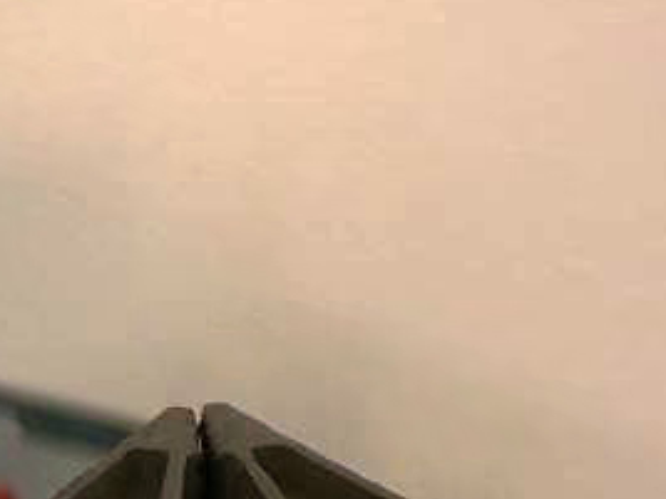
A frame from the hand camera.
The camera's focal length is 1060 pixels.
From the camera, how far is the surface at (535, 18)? Looking through the camera, the surface at (535, 18) is about 0.426 m away.
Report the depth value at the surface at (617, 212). Relative to the camera, the surface at (617, 212) sits at a depth of 0.409 m.
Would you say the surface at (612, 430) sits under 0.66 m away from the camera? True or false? true
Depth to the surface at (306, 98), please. The z-distance from the camera to the surface at (306, 98) is 0.406 m.
